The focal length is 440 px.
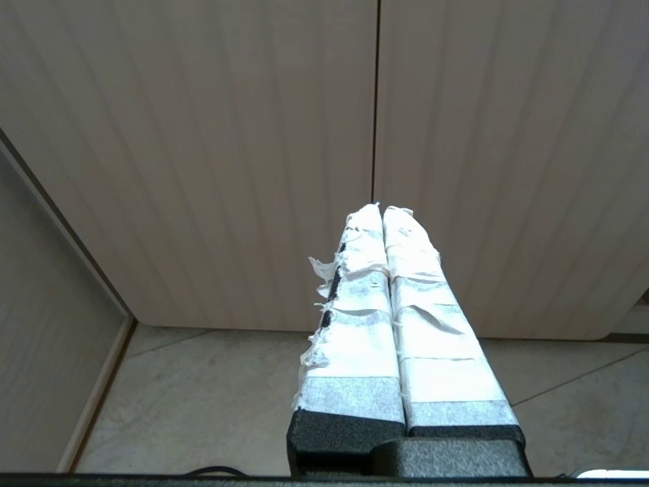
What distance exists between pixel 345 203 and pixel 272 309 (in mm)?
286

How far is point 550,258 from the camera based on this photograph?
604mm

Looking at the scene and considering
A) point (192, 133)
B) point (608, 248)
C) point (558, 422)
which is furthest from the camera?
point (558, 422)

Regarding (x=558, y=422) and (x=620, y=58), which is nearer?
(x=620, y=58)

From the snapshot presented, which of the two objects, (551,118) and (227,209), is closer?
(551,118)

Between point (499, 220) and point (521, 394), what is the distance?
37.5cm

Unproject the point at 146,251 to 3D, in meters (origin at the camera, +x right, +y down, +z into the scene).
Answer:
(-0.262, 0.011, 0.663)

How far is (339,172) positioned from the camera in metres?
0.518

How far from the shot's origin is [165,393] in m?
0.797

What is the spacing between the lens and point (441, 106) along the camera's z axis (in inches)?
17.36

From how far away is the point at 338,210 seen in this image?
56.6 cm

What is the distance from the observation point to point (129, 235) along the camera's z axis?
63.5 centimetres

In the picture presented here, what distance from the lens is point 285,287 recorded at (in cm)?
70.8

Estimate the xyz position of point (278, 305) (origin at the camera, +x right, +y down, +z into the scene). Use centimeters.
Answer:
(-7.8, 10.4, 74.9)

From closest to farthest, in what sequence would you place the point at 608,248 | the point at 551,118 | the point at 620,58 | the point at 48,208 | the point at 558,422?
the point at 620,58 → the point at 551,118 → the point at 608,248 → the point at 48,208 → the point at 558,422

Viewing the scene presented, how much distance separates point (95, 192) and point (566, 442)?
0.798 metres

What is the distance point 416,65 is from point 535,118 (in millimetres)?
138

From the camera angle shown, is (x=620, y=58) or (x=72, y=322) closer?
(x=620, y=58)

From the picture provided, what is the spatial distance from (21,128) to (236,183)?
0.240 m

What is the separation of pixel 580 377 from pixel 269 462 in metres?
0.560

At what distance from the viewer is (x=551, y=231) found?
0.562 metres

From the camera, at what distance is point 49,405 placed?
0.673m

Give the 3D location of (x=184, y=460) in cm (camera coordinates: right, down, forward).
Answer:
(-22.5, 35.0, 71.9)
